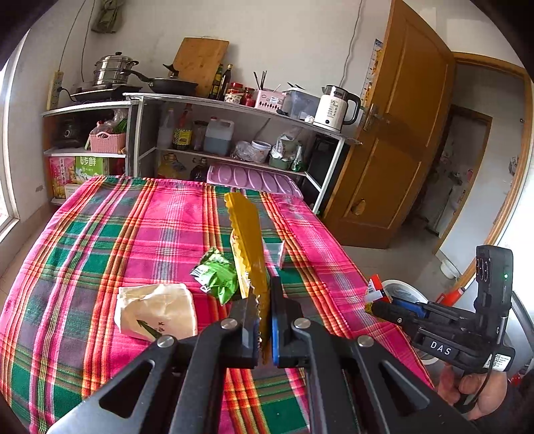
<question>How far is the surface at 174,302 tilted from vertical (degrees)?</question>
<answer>About 77 degrees.</answer>
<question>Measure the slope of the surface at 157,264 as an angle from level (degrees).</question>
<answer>About 0 degrees.</answer>
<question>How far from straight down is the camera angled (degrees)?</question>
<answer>About 62 degrees.</answer>
